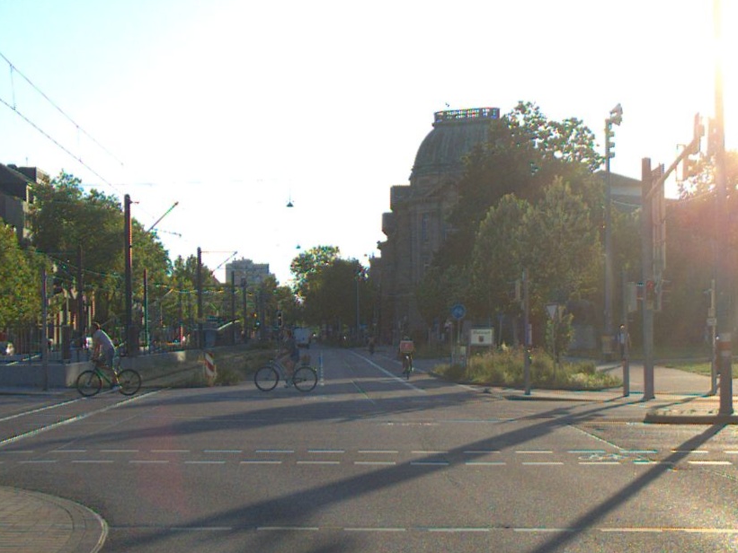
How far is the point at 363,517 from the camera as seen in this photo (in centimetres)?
1245

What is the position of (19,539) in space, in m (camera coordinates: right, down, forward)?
(-2.65, 1.91, 10.95)

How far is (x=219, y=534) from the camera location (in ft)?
37.2

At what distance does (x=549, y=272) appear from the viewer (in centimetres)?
5515

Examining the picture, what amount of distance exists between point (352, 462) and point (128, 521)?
20.1 feet

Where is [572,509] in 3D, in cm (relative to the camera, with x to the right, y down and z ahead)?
(183, 200, 1296)

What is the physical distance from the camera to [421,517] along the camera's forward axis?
12492 mm

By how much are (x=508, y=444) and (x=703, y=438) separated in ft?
10.5

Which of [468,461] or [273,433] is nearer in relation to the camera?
[468,461]

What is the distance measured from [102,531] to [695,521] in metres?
4.95

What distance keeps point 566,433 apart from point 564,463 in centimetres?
551

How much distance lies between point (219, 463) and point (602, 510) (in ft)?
20.3

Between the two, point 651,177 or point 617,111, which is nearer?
point 651,177

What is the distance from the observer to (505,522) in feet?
40.0

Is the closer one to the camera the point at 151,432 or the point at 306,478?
the point at 306,478

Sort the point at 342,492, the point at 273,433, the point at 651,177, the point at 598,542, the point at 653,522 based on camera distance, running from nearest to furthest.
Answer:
the point at 598,542, the point at 653,522, the point at 342,492, the point at 273,433, the point at 651,177

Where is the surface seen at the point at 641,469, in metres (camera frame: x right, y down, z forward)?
(3.20, 2.17, 17.02)

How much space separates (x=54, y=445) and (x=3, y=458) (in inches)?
80.1

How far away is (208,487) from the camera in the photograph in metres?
15.0

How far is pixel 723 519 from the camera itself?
41.0 ft

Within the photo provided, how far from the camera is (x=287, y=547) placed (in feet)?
34.9

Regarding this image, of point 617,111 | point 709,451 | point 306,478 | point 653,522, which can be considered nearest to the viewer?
point 653,522

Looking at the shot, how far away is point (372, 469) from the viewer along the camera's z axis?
673 inches
